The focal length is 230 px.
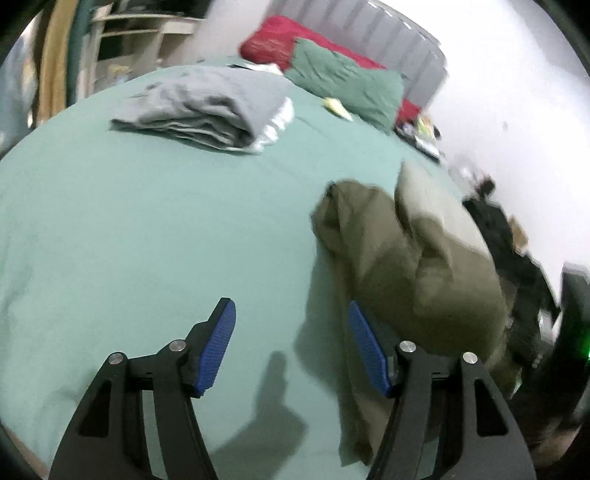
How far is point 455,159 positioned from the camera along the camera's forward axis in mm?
1793

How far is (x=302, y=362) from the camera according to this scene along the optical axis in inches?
6.34

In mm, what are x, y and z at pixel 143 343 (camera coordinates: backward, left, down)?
(-120, 103, 69)

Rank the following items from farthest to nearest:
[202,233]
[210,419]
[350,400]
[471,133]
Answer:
[471,133] → [202,233] → [350,400] → [210,419]

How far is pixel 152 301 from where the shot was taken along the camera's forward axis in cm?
14.2

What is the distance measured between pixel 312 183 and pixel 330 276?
6.48 inches

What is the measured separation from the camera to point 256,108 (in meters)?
0.279

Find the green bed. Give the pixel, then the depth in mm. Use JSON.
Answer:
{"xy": [147, 229], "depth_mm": 176}

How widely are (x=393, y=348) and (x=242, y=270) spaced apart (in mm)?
147

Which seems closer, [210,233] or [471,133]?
[210,233]

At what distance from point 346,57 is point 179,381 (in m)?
1.364

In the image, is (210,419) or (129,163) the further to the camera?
(129,163)

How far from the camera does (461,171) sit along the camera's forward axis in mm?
1796

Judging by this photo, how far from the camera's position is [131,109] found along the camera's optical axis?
0.237 meters

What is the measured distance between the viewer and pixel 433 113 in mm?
1509

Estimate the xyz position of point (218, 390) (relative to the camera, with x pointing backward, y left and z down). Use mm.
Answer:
(-124, 50, 99)

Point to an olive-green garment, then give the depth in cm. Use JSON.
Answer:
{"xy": [405, 266], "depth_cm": 16.9}

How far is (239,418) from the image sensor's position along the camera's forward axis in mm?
115

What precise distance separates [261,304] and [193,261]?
6.8 cm
